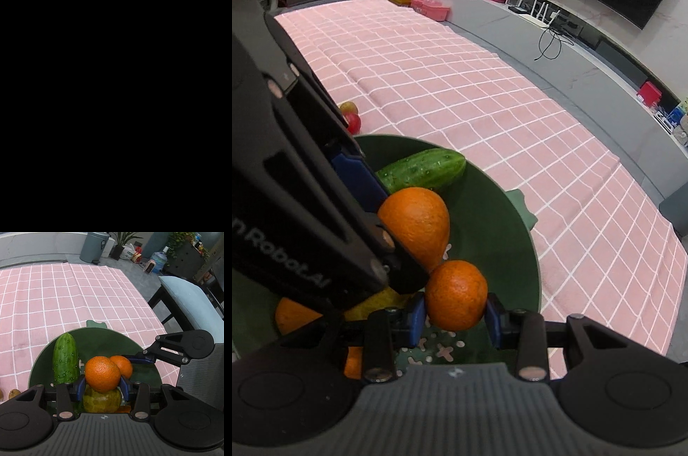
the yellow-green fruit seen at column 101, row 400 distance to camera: 15.0 cm
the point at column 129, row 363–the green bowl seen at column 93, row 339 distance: 7.0 cm
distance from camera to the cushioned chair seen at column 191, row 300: 45.4 cm
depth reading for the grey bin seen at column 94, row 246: 107.1 cm
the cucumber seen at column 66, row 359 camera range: 14.3 cm
